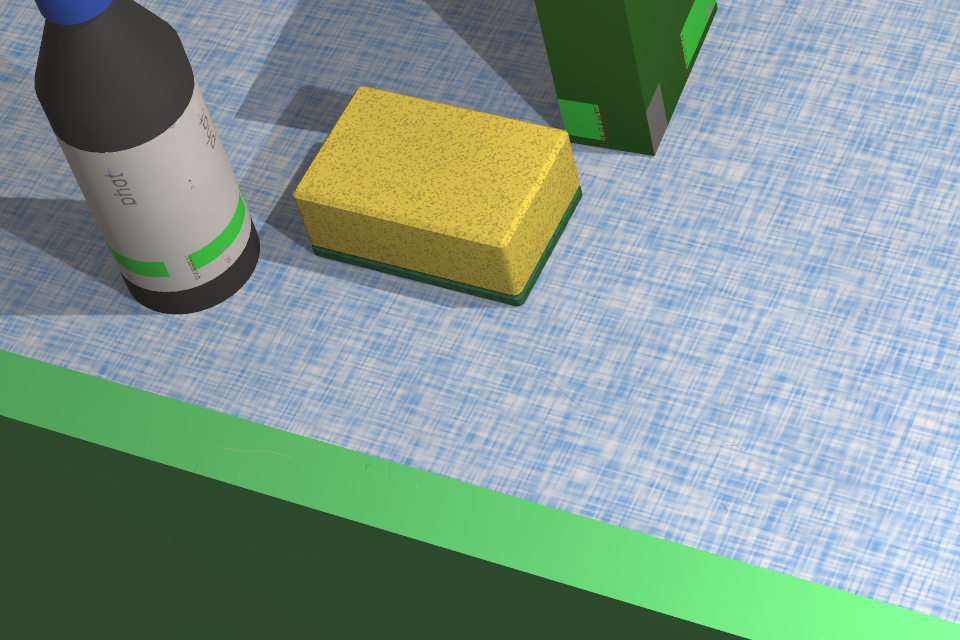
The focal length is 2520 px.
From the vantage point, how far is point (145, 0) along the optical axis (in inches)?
45.06

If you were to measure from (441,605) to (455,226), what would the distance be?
0.32m

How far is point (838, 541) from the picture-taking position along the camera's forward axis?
899 mm

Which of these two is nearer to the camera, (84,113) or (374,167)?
(84,113)

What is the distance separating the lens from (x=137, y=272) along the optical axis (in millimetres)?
1008

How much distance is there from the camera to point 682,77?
3.424ft

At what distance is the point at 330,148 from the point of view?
3.315ft

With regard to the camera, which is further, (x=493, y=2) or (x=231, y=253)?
(x=493, y=2)

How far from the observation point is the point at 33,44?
114.0cm

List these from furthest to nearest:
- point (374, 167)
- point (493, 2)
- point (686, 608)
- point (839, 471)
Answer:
1. point (493, 2)
2. point (374, 167)
3. point (839, 471)
4. point (686, 608)

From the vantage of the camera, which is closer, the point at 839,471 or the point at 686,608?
the point at 686,608

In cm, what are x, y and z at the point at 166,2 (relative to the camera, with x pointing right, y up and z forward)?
(-14.2, 14.4, 114.1)

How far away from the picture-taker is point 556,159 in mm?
988

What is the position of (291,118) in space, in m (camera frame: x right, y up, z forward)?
(-0.081, 0.087, 1.081)

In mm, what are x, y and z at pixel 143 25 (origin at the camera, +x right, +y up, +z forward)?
(-125, 109, 934)

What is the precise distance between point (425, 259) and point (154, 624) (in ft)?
0.86

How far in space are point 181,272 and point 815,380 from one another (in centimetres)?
25.5

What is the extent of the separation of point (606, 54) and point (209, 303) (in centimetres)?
19.0

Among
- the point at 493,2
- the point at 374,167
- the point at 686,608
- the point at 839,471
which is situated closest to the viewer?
the point at 686,608

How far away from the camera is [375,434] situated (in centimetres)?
96.8

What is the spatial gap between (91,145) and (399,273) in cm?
13.9

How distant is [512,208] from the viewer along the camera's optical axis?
973 millimetres

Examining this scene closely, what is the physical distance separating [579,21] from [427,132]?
3.06 inches
